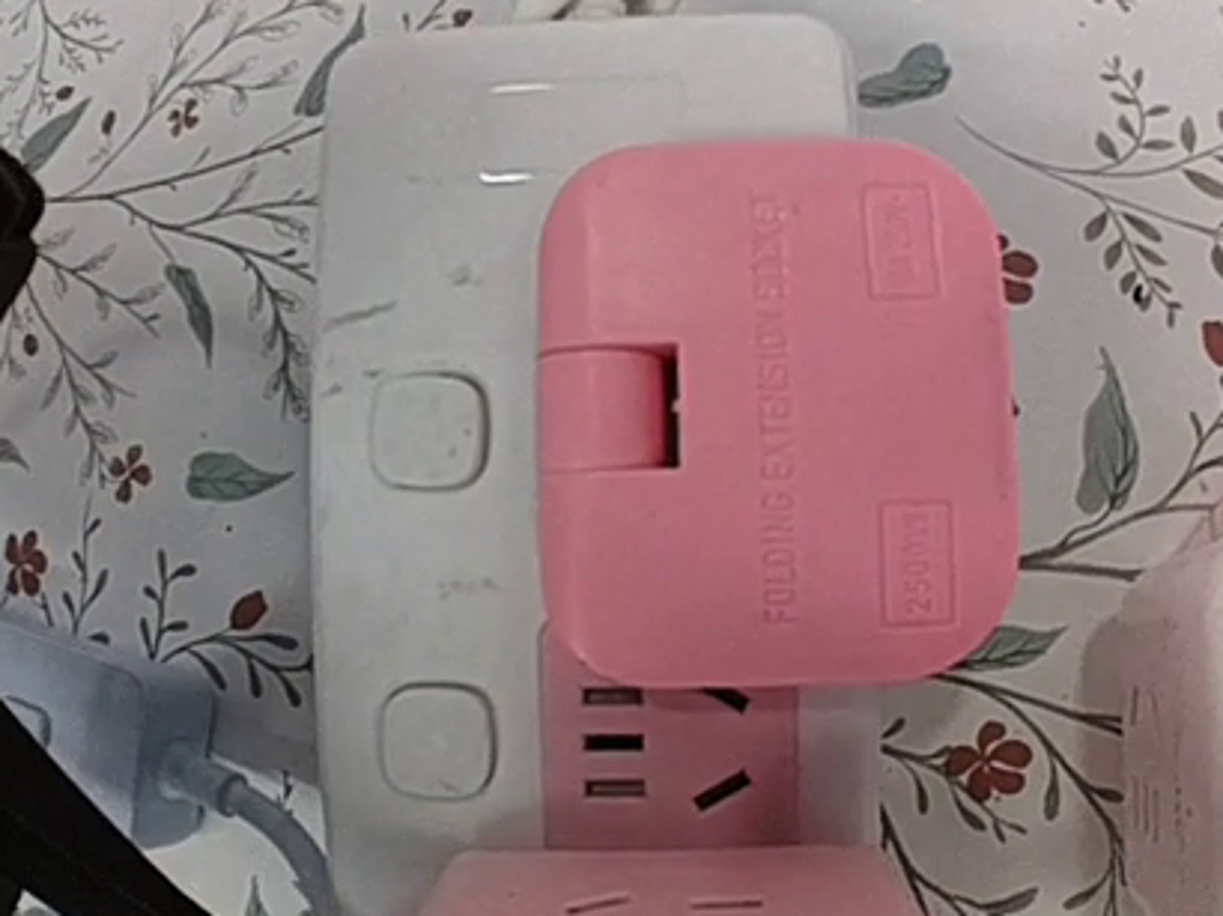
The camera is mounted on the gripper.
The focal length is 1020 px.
Which object lies further away from the lens, the white power strip at (454, 129) or the pink adapter at (780, 416)? Tell me briefly.
=> The white power strip, I'd say.
Confirm or deny: the pink adapter at (780, 416) is wider than 2.2 centimeters. Reply YES or NO.
=> YES
